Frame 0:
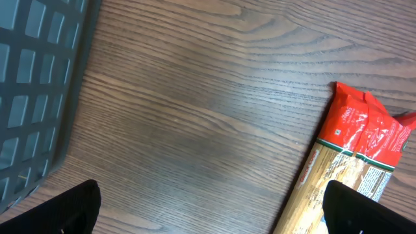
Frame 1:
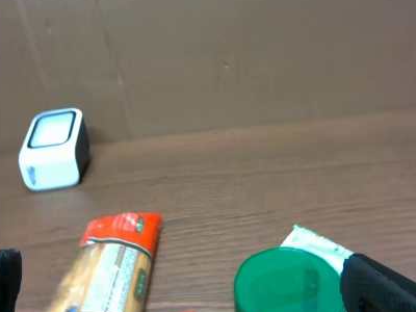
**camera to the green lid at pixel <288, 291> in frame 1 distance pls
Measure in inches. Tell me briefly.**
7.9 inches from the camera.

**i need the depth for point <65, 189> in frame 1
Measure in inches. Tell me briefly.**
It's about 19.9 inches away.

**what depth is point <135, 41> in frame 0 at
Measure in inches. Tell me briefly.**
Roughly 10.0 inches from the viewpoint.

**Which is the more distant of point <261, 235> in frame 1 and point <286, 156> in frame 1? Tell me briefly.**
That's point <286, 156> in frame 1.

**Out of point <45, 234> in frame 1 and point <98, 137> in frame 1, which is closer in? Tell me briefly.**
Closer: point <45, 234> in frame 1

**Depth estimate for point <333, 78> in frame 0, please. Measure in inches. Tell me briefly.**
The camera is 9.5 inches from point <333, 78> in frame 0.

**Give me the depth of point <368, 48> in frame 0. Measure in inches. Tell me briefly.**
It's about 9.3 inches away.

